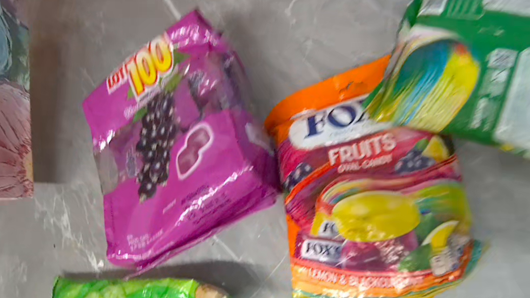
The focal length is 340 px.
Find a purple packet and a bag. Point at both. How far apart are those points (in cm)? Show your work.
Purple packet: at (184, 156), depth ≈ 24.3 cm
Bag: at (381, 245), depth ≈ 21.3 cm
Gap across the image ≈ 14.2 cm
Depth gap = 24.3 - 21.3 = 3.0 cm
Straight-line distance = sqrt(gap across the image^2 + depth gap^2) = sqrt(14.2^2 + 3.0^2) = 14.5 cm
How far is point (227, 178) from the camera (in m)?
0.226
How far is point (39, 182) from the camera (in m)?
0.386
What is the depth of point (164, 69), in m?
0.273
